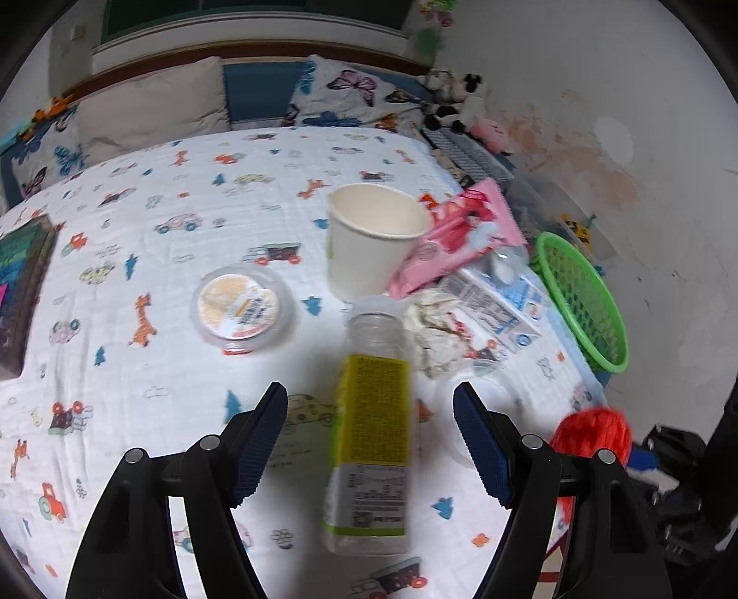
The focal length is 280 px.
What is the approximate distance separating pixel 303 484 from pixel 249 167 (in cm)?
36.9

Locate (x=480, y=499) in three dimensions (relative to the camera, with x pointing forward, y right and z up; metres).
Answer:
(0.171, 0.086, -0.143)

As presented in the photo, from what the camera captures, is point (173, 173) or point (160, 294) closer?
point (160, 294)

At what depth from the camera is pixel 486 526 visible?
15.8cm

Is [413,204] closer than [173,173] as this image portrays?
Yes

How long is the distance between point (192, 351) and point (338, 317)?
12.0 centimetres

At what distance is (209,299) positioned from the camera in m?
0.171

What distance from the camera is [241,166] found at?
1.050ft

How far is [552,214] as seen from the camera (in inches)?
26.99

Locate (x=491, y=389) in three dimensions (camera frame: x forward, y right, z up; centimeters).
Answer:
(22.8, 10.9, -6.7)

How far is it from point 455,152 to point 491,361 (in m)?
1.123

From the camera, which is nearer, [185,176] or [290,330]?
[290,330]

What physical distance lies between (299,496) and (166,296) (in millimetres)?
188

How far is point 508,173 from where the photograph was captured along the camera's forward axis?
35.23 inches

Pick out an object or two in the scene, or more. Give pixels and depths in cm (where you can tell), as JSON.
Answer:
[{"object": "bed", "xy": [162, 194], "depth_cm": 25.8}, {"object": "clear bottle", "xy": [373, 443]}, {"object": "paper cup", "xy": [370, 249], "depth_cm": 18.3}]

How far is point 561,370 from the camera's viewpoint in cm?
26.4

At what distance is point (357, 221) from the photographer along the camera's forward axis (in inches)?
8.43

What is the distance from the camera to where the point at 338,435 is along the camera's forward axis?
136mm
